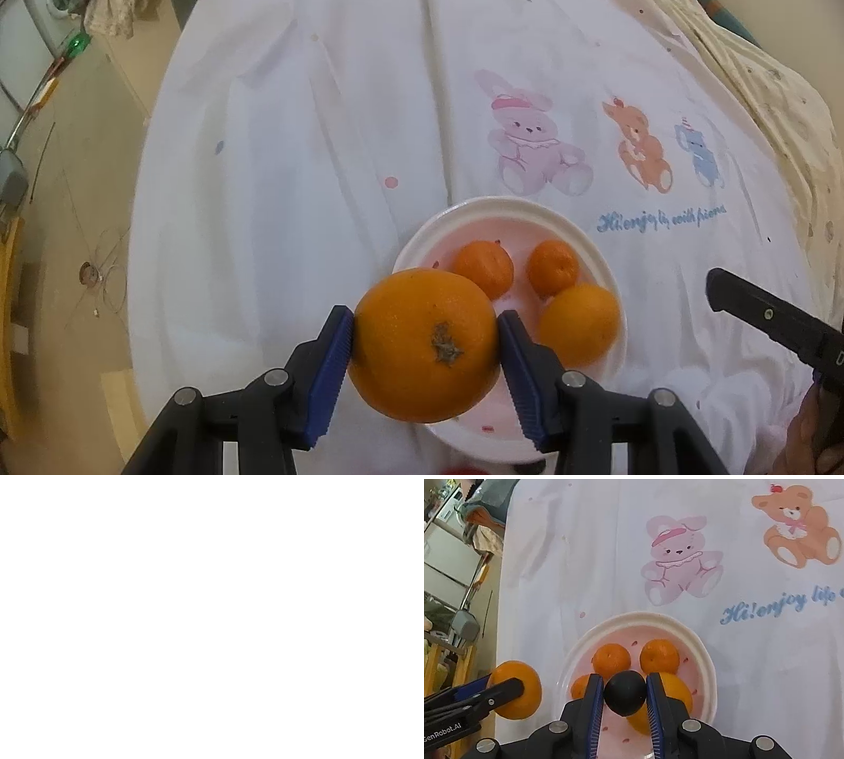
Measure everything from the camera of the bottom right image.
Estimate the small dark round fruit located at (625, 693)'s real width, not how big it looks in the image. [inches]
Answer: 0.9 in.
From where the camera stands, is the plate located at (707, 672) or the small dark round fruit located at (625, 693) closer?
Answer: The small dark round fruit.
